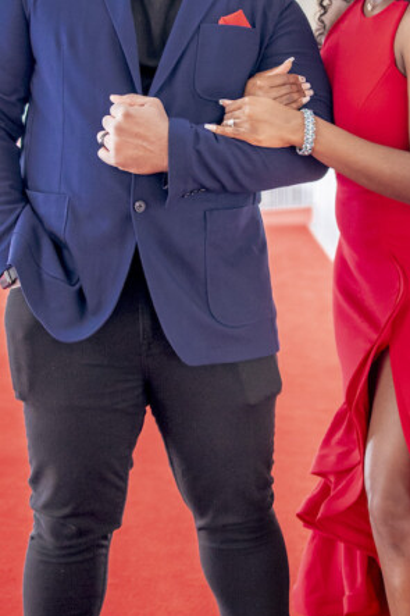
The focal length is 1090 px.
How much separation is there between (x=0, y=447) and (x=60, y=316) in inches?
83.8

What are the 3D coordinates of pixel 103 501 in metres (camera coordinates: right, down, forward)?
(-0.17, 0.33, 1.91)

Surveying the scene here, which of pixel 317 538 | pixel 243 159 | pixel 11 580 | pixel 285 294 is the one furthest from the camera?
pixel 285 294

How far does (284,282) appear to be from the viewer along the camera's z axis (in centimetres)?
629

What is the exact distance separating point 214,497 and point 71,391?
0.32 metres

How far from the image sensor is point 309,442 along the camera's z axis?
3.88 meters

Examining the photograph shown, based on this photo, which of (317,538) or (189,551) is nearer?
(317,538)

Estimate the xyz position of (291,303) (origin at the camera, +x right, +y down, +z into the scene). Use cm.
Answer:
(46, -2, 580)

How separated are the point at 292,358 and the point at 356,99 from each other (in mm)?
3041

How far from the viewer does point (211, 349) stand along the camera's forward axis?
1.86m

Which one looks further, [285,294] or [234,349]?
[285,294]

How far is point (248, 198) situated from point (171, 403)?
38 centimetres

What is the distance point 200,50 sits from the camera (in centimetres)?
184

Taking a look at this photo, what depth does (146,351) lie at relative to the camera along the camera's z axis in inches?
74.3

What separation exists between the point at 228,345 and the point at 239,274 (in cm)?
13

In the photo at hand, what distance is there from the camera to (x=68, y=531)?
190 centimetres

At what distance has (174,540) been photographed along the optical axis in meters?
3.09

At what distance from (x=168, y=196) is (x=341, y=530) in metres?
0.72

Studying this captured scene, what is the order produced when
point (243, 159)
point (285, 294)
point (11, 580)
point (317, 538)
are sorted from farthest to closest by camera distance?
point (285, 294)
point (11, 580)
point (317, 538)
point (243, 159)

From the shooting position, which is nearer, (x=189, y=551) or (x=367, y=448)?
(x=367, y=448)

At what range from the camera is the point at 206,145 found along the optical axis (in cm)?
176

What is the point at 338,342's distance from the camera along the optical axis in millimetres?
2094

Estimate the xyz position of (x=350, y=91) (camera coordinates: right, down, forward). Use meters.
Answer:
(0.26, -0.39, 1.93)
